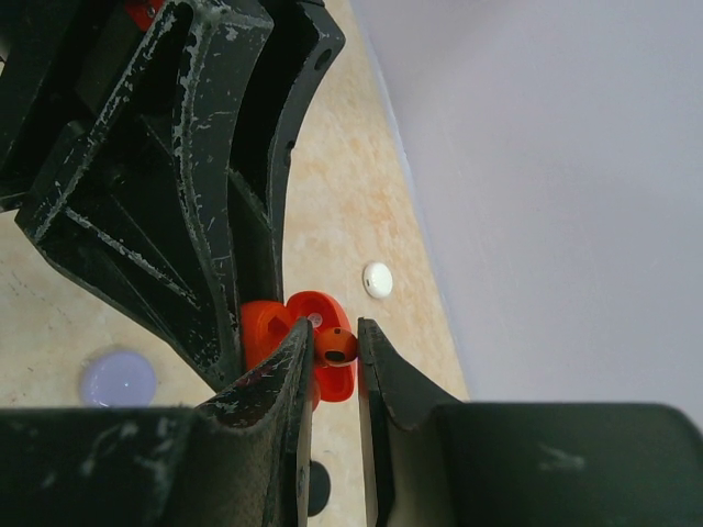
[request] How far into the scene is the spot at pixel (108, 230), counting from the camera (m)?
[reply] 0.127 meters.
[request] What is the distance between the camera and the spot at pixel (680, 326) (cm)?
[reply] 54.2 centimeters.
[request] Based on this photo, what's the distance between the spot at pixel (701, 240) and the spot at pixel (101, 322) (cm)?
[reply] 64.4 centimeters.
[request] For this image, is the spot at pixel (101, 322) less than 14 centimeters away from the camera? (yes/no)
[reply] No.
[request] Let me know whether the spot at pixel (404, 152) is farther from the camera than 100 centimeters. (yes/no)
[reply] No.
